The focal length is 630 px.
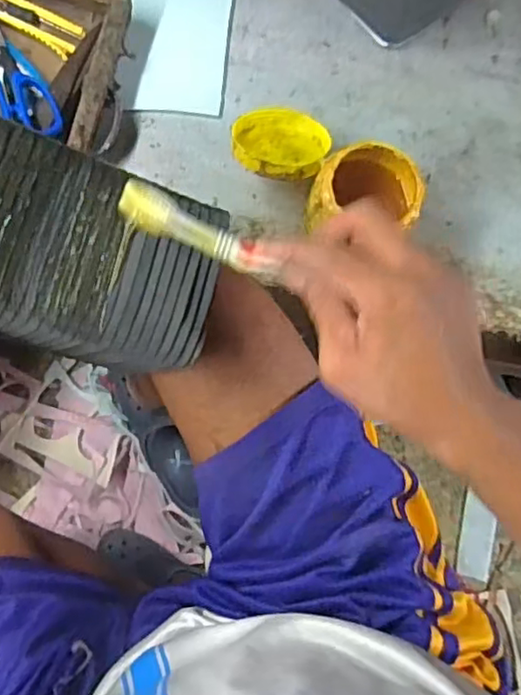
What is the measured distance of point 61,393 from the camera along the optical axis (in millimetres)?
1040

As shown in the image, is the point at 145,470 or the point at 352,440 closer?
the point at 352,440

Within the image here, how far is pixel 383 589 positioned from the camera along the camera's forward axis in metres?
0.475

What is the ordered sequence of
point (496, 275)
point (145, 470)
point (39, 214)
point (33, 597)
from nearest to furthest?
point (39, 214), point (33, 597), point (496, 275), point (145, 470)

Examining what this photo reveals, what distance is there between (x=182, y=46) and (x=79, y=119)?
15.8 centimetres

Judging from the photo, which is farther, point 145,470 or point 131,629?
point 145,470

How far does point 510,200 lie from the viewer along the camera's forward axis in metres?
0.681

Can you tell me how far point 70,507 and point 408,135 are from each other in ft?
2.472

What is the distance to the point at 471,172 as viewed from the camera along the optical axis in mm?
684

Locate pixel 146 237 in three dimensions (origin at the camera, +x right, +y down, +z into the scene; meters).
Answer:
(-0.070, -0.067, 0.370)

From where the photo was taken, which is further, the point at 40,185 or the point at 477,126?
the point at 477,126

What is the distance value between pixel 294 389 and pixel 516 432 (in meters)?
0.152

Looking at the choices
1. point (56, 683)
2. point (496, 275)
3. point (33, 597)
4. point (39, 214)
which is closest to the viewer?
point (39, 214)

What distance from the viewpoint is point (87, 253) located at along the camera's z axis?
35.3cm

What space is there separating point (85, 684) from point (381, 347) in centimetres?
39.7

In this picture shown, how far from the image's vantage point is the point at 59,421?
1.029 m

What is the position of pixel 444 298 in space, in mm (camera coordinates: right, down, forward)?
(96, -27, 351)

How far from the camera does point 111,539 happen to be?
97.6cm

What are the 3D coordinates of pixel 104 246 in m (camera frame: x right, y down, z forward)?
(-0.093, -0.060, 0.357)

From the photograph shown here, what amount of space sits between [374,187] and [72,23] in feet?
1.166

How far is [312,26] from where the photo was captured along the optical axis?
697 mm

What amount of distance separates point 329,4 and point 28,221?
20.66 inches

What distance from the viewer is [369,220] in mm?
368
